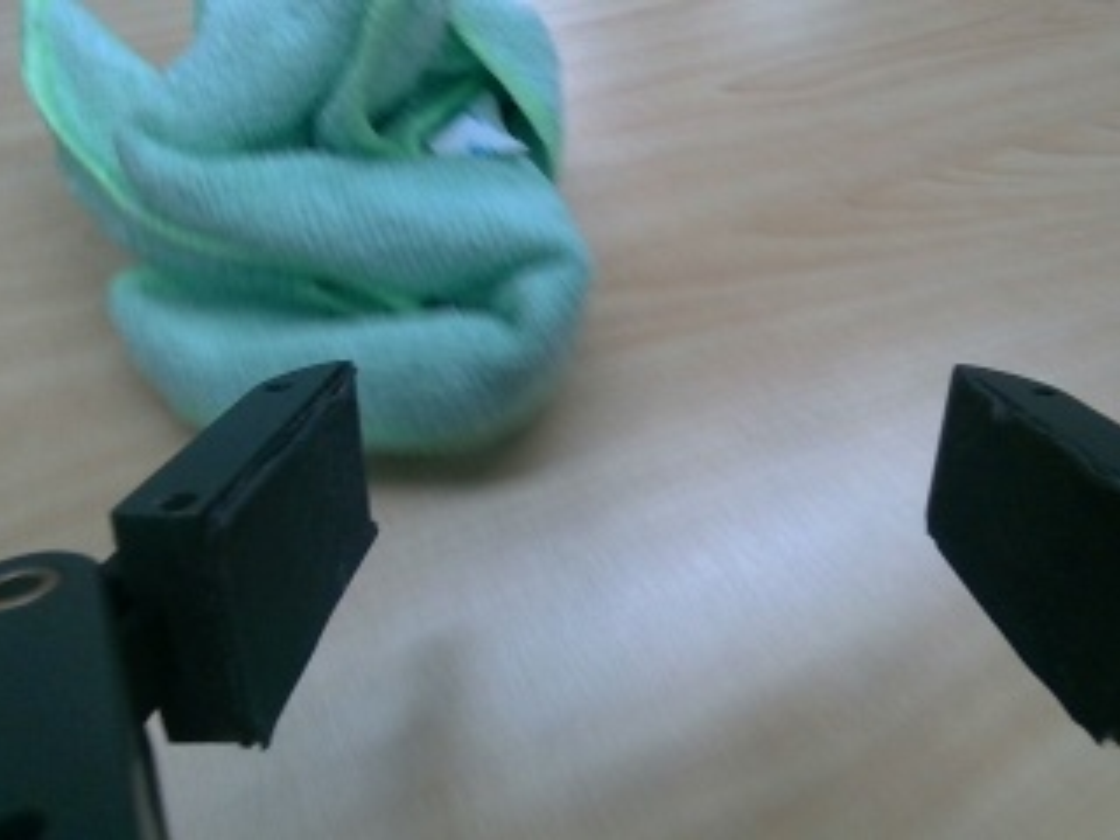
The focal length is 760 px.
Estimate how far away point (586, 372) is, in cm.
17.0
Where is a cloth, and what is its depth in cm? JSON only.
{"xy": [334, 225], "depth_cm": 14.1}
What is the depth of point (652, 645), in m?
0.138
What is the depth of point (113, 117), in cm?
15.3
